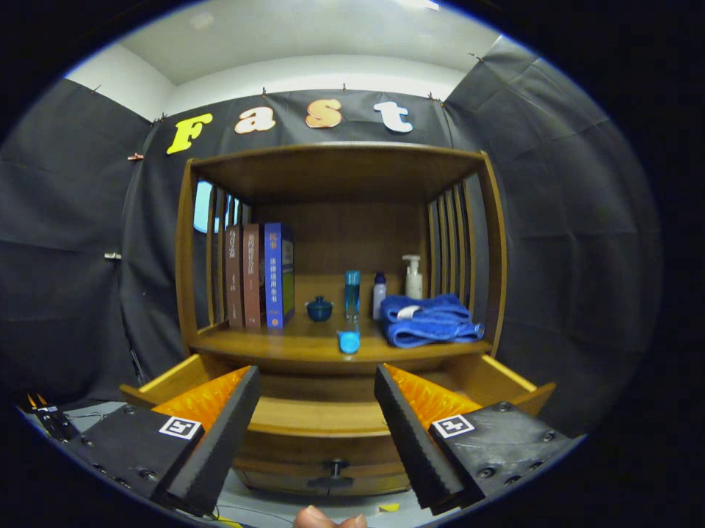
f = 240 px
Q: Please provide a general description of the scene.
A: A wooden cabinet with an open shelf and a pulled-out drawer stands in front of dark fabric backdrops. The shelf holds books, bottles, a small lidded pot and folded fabric, while colourful letters hang above. Two gripper fingers with orange pads extend into the foreground.
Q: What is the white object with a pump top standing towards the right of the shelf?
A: A pump dispenser bottle.
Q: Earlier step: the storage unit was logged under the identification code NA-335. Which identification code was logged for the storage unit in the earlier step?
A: NA-335
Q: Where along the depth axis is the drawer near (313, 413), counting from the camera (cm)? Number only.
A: 30.9
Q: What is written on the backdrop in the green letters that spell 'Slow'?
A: The letters on the backdrop spell 'Fast' and are not all green.
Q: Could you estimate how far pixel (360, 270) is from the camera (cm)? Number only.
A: 68.5
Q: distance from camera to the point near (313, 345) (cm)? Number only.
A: 39.7
